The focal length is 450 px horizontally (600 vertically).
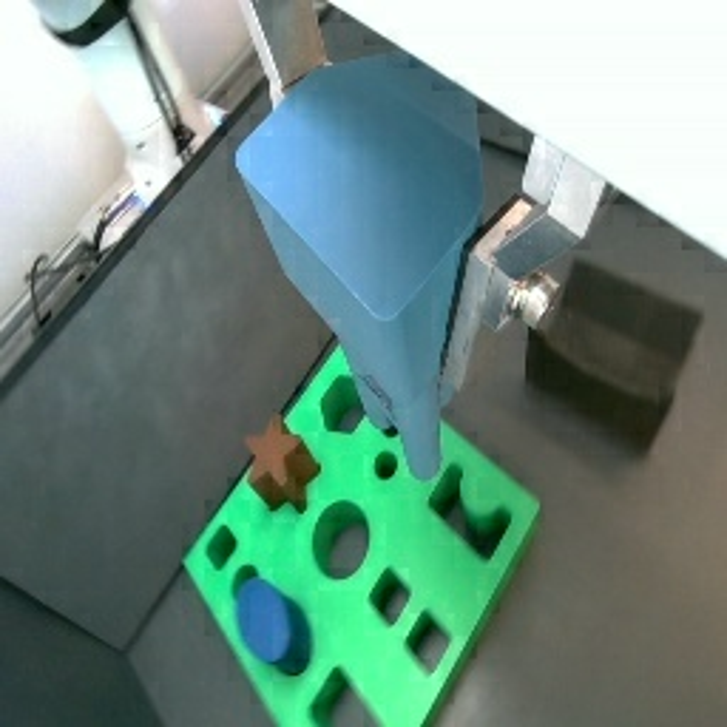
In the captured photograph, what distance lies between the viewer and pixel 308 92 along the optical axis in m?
0.139

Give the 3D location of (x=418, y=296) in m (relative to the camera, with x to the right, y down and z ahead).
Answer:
(0.016, -0.013, 0.111)

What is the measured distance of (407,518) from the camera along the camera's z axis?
0.382 metres

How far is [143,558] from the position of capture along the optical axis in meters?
0.457

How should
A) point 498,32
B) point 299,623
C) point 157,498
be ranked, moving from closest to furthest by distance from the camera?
point 498,32 < point 299,623 < point 157,498

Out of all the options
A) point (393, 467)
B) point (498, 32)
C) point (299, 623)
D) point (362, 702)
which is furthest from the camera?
point (393, 467)

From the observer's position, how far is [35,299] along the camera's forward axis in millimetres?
762

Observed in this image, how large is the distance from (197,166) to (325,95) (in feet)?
1.371

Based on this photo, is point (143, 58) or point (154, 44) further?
point (154, 44)

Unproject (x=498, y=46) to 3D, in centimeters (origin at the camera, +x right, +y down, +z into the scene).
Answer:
(2.3, -3.9, 7.1)

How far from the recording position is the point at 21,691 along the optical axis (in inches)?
13.75

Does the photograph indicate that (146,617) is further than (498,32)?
Yes

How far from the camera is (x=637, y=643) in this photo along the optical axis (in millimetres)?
345

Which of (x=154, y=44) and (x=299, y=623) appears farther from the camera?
(x=154, y=44)

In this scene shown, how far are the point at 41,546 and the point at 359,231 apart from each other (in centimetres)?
45.5

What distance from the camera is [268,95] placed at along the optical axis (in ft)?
1.689

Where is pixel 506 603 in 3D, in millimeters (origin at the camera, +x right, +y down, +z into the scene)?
(131, 153, 381)

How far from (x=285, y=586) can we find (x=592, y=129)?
374 mm

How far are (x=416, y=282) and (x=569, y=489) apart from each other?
360mm

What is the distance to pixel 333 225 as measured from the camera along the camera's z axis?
12.1 cm

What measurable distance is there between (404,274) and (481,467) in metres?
0.300

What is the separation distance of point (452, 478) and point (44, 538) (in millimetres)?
391

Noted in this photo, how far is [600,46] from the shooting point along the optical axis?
62 millimetres
